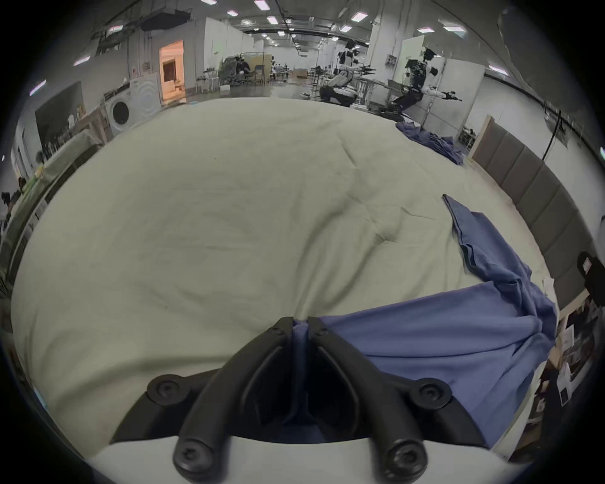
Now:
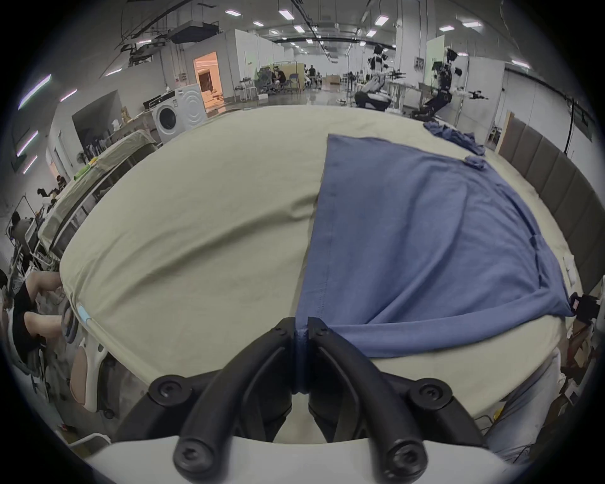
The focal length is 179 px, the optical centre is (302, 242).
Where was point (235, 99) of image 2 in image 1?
[196, 90]
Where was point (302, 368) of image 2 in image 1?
on the gripper
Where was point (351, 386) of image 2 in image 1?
on the gripper
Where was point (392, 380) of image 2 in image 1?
on the gripper
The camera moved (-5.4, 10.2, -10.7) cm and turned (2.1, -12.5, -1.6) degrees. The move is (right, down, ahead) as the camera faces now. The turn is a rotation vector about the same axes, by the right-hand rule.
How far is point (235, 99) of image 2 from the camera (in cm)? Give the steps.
In image 1: (196, 90)
Lens distortion: too large to triangulate
Depth by eye ≈ 464.0 cm
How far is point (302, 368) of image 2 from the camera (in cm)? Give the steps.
In image 1: it moves with the camera, so can't triangulate
Depth by eye ≈ 8.7 cm
